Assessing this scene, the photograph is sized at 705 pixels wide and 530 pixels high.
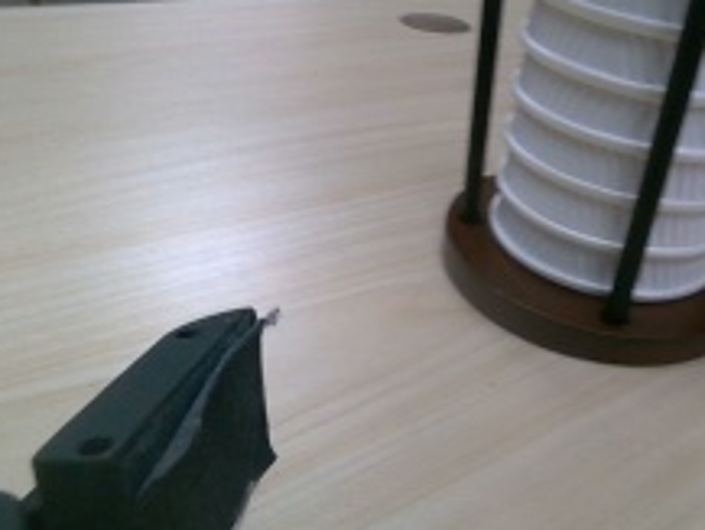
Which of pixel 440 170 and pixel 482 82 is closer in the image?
pixel 482 82

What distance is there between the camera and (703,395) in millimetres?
184

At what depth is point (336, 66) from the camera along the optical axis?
39.7 cm

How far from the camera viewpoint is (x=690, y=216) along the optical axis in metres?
0.19

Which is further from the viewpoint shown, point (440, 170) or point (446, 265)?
point (440, 170)

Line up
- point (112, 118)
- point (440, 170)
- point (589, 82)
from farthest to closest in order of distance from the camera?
point (112, 118) → point (440, 170) → point (589, 82)

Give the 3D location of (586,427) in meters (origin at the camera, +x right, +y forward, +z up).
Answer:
(0.060, 0.173, -0.042)

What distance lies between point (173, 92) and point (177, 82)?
0.01 metres

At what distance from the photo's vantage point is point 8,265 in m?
0.23

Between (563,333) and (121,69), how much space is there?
0.27m

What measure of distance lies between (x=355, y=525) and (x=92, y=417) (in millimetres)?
90

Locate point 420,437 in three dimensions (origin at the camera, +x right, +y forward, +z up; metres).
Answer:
(0.017, 0.170, -0.042)

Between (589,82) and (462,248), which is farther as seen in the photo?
(462,248)

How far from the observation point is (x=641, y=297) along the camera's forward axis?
0.651ft

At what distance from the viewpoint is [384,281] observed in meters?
0.23

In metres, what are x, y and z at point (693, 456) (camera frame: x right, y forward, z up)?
(0.086, 0.165, -0.048)

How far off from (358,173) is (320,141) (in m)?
0.03

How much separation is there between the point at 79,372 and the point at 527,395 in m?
0.12

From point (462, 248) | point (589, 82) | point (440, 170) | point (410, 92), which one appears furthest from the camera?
point (410, 92)

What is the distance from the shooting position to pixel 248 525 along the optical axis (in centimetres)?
14.9

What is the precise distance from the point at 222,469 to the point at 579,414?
0.12 metres

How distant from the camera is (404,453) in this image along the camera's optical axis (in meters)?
0.17

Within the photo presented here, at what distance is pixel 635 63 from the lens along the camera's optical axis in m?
0.17
